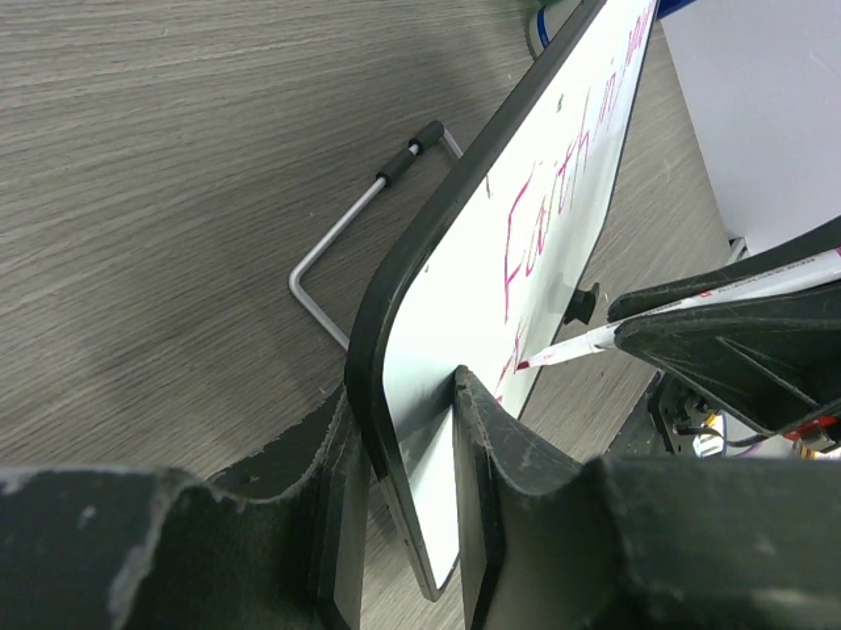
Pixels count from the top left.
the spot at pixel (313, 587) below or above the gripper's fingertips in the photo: below
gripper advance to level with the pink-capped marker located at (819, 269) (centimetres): 5
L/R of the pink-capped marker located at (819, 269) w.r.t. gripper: right
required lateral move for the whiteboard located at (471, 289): right
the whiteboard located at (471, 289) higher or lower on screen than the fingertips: higher
